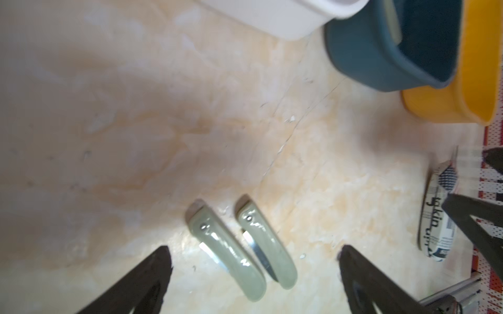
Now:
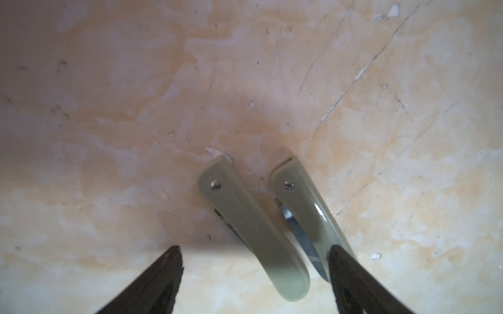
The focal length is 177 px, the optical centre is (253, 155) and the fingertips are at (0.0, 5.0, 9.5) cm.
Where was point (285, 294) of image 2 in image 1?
[251, 297]
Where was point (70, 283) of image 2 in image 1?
out of view
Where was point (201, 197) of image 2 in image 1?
[191, 237]
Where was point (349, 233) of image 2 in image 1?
[286, 243]
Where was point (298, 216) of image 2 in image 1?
[255, 237]
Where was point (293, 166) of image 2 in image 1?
[250, 205]
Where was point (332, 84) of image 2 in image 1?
[267, 155]
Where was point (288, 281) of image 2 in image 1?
[252, 287]
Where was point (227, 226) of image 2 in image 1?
[210, 255]
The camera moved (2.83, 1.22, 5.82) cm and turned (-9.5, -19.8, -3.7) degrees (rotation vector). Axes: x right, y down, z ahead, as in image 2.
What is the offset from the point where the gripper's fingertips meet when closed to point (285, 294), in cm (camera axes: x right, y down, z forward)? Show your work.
Same point in image 1: (251, 297)
Lens distortion: small, but non-square pixels can throw off triangulation
Depth ≈ 11.0 cm
Right of the camera ≈ 2.0 cm
Down from the camera ≈ 8.2 cm
From the fingertips = (right, down, depth) - fingertips = (2.0, 8.2, 11.0) - (0.0, 5.0, 9.5) = (2.0, 3.2, 1.5) cm
Between the fingers? no
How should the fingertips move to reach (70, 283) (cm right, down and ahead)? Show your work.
Same point in image 1: out of view, so can't triangulate
Depth ≈ 10.5 cm
Right of the camera ≈ -10.9 cm
Down from the camera ≈ 7.2 cm
From the fingertips = (right, down, depth) - fingertips = (-10.9, 7.2, 10.5) - (0.0, 5.0, 9.5) = (-10.9, 2.2, 1.0) cm
Between the fingers? no
